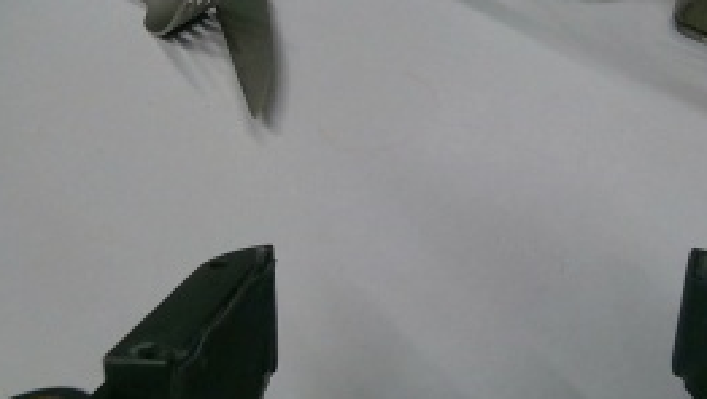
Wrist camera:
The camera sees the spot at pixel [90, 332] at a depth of 6 inches.
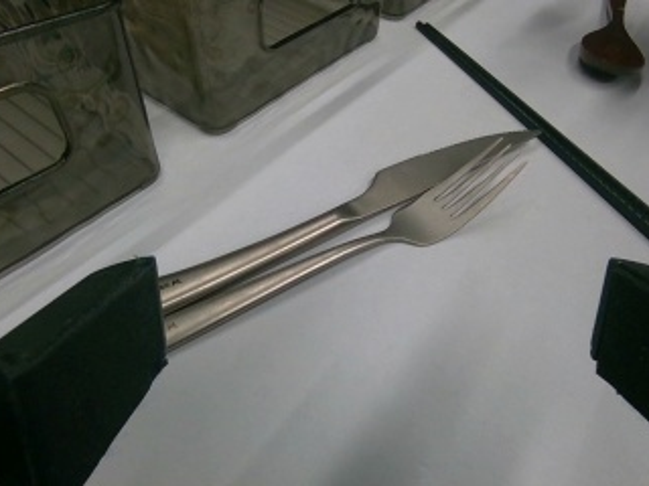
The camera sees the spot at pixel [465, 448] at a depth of 5 inches.
